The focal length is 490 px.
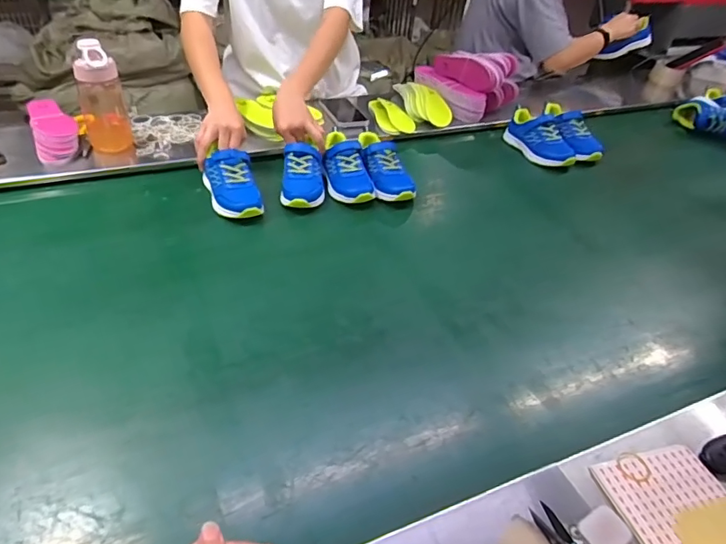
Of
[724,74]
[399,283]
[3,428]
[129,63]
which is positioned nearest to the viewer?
[3,428]

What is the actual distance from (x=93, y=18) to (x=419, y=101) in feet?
5.604

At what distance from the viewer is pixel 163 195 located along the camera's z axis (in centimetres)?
87.4

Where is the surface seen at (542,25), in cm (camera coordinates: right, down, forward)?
(49.7, -69.1, 139.2)

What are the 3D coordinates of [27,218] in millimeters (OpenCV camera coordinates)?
(-557, -89, 781)

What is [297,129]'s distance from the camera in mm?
922

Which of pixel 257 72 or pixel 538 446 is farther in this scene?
pixel 257 72

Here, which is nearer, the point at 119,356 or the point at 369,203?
the point at 119,356

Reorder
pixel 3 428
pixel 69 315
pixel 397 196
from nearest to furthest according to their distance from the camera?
pixel 3 428 < pixel 69 315 < pixel 397 196

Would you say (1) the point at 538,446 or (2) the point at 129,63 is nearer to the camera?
(1) the point at 538,446

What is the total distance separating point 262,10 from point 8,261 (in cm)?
74.1

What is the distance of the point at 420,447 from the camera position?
558 millimetres

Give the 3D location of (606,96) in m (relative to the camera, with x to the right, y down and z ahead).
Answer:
(0.772, -0.563, 1.608)

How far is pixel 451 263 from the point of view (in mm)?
831

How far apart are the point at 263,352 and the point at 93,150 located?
0.624 metres

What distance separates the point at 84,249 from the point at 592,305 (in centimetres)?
77.9

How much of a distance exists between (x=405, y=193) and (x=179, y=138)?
0.489m

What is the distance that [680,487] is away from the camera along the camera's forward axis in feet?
1.728

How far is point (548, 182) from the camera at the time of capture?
1103 millimetres

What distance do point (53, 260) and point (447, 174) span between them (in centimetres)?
77.9

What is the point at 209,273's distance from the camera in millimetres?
721

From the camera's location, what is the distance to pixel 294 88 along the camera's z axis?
955 mm

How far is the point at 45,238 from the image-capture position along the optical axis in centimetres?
75.2
